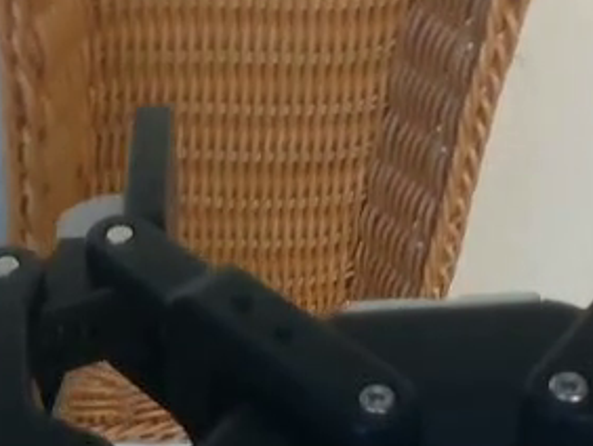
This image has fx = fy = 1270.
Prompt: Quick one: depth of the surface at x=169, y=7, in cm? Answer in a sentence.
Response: The surface at x=169, y=7 has a depth from the camera of 50.9 centimetres.

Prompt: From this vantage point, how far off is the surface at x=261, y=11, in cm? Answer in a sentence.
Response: Measured from the camera, the surface at x=261, y=11 is 51.6 centimetres away.

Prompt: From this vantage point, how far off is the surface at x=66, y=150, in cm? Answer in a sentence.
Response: The depth of the surface at x=66, y=150 is 52.0 centimetres.

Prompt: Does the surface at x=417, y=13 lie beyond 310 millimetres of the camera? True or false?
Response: True.

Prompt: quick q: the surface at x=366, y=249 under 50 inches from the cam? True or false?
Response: True.

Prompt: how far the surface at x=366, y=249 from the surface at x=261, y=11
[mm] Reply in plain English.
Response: Straight-line distance, the surface at x=366, y=249 to the surface at x=261, y=11: 134 millimetres.

